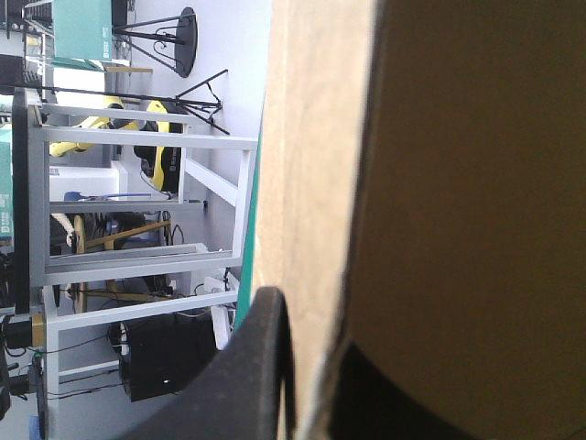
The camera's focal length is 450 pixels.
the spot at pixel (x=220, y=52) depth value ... 266.2 cm
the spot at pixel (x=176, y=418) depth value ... 6.2 cm
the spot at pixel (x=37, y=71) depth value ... 340.4 cm
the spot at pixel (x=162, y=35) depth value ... 339.4 cm
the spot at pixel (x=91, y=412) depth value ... 284.1 cm
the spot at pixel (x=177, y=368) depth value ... 255.0 cm
